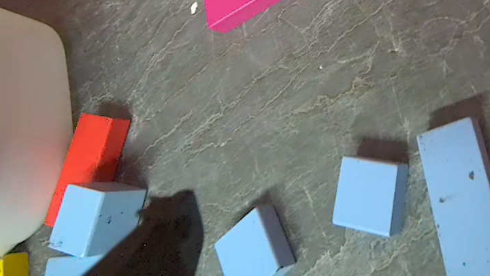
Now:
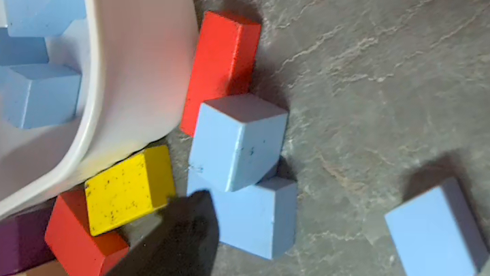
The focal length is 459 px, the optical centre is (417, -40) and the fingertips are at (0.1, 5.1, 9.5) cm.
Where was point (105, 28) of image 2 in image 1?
out of view
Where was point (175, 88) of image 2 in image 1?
[45, 185]
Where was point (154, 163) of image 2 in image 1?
[12, 267]
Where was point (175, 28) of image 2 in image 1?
[51, 134]
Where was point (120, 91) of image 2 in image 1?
out of view
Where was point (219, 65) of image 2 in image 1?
[88, 156]
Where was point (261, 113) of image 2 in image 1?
[121, 188]
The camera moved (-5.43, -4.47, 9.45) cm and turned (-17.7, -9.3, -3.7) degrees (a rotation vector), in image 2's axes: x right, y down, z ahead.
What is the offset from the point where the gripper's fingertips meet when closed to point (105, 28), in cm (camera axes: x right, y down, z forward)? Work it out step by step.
Same point in image 1: out of view, so can't triangulate
Depth ~ 20.3 cm
Right of the camera ~ -13.8 cm
Down from the camera ~ 2.8 cm
From the fingertips = (right, down, depth) - fingertips = (-13.8, 2.8, 20.3) - (0.1, 5.1, 9.5) = (-13.9, -2.3, 10.8) cm
Would closing now pinch that exact spot? no
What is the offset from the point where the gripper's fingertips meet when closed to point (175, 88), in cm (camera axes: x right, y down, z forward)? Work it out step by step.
Same point in image 1: (45, 185)
Lens distortion: small, but non-square pixels can throw off triangulation
Depth ~ 23.6 cm
Right of the camera ~ -12.4 cm
Down from the camera ~ 6.1 cm
From the fingertips = (right, down, depth) - fingertips = (-12.4, 6.1, 23.6) - (0.1, 5.1, 9.5) = (-12.5, 1.0, 14.1) cm
Would closing now pinch that exact spot? no
